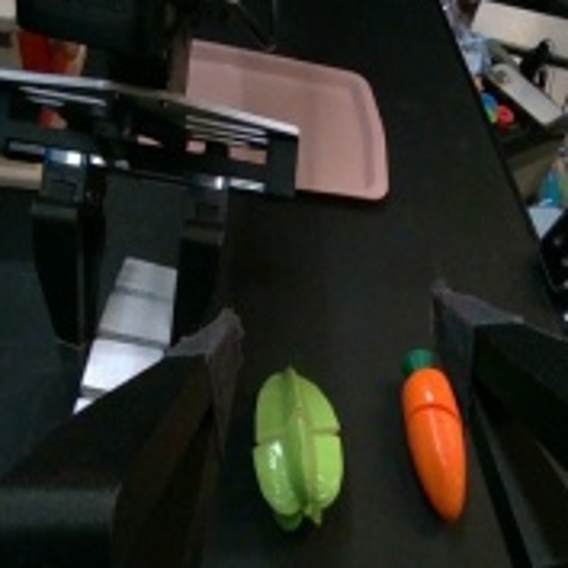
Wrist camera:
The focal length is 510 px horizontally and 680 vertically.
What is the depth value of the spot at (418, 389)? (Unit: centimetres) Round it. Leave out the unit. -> 31
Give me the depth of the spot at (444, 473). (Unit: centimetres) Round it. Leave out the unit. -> 29
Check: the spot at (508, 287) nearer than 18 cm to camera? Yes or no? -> No
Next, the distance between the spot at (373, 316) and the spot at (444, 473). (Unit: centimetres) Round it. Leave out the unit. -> 12
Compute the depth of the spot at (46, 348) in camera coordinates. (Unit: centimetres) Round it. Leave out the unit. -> 33
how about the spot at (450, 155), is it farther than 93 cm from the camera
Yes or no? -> No
